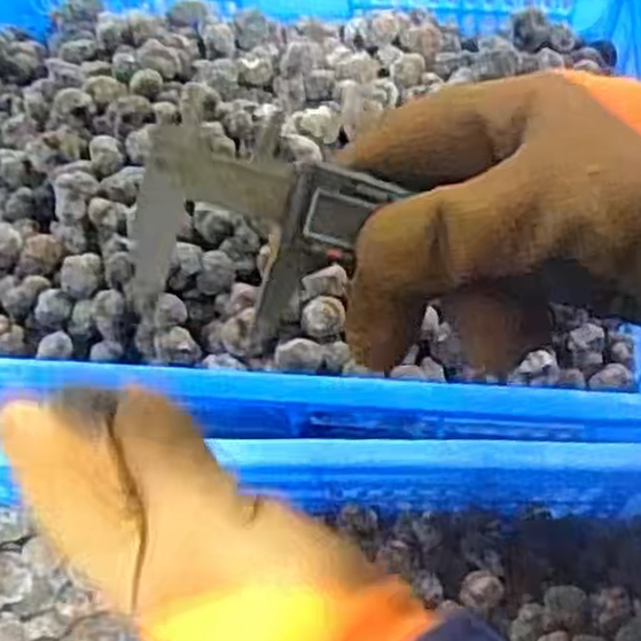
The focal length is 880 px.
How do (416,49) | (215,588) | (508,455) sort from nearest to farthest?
(215,588)
(508,455)
(416,49)

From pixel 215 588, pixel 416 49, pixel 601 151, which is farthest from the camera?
pixel 416 49

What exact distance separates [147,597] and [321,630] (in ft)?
0.217

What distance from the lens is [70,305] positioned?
615 mm

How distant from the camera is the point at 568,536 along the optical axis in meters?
0.524

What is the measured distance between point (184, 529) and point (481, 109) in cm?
17.7

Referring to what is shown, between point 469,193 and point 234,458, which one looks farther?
point 234,458

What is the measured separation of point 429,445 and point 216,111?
0.311 m

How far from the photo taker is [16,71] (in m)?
0.730

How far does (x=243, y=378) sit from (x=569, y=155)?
30.1 cm

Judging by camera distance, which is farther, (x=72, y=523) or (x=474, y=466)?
(x=474, y=466)

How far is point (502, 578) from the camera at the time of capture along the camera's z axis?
511mm

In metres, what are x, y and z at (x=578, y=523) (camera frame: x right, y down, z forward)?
(0.160, 0.126, 0.525)

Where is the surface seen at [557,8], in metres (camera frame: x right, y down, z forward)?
(0.199, -0.260, 0.724)

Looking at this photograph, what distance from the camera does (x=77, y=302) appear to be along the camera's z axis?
61.5 cm

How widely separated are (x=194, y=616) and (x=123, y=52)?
517 millimetres

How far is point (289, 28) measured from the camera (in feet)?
2.440

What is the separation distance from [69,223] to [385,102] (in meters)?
0.247

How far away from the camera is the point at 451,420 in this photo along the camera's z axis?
50.4 centimetres

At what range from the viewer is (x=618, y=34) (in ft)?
2.353

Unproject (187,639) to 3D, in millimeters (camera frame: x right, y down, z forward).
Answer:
(-46, 113, 313)

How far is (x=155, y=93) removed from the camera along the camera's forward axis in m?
0.668

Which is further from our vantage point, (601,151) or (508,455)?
(508,455)
